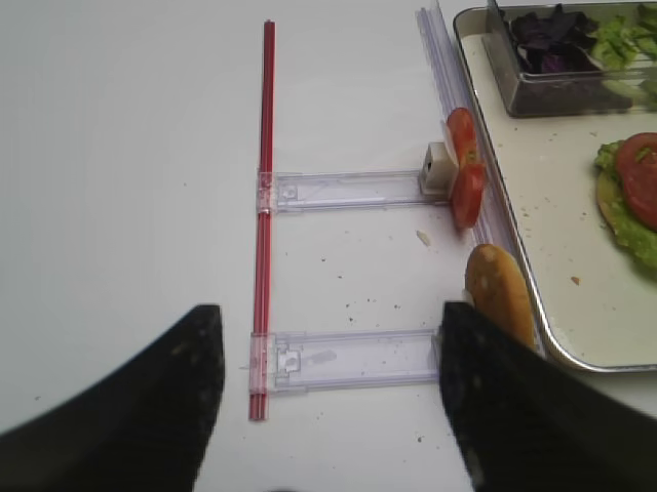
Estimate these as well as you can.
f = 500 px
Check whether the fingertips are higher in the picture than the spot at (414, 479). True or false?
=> True
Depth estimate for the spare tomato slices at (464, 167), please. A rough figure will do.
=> 36 centimetres
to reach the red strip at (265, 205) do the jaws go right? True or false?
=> False
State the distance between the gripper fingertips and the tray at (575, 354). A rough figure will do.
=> 27 centimetres
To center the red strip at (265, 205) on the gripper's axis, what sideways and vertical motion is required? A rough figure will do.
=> 5 centimetres left, 6 centimetres down
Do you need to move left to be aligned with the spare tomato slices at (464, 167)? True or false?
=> False
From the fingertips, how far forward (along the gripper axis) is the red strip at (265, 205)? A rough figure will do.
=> 28 centimetres
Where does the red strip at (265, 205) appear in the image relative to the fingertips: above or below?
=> Above
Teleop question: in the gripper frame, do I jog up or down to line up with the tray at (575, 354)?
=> Down
